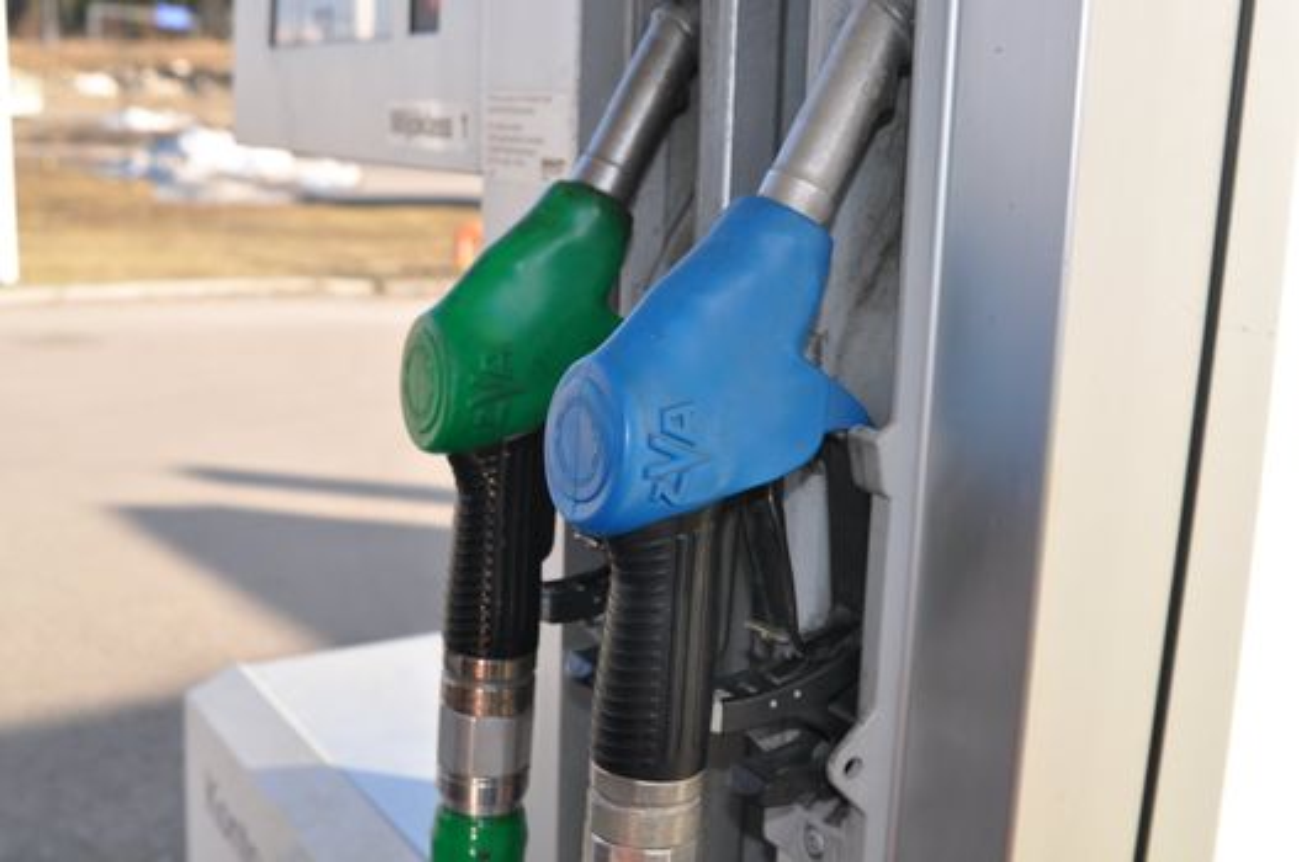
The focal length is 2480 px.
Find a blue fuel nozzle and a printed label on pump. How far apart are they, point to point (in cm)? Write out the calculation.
Blue fuel nozzle: at (701, 380), depth ≈ 106.7 cm
Printed label on pump: at (528, 136), depth ≈ 138.5 cm
Offset in the image plane ≈ 16.9 cm
Depth offset = 138.5 − 106.7 = 31.8 cm
Straight-line distance = √(offset in the image plane² + depth offset²) = √(16.9² + 31.8²) = 36.0 cm
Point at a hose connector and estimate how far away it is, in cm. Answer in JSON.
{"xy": [484, 735], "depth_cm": 126.5}
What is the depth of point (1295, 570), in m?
1.141
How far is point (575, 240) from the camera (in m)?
1.227
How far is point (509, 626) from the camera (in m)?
1.252
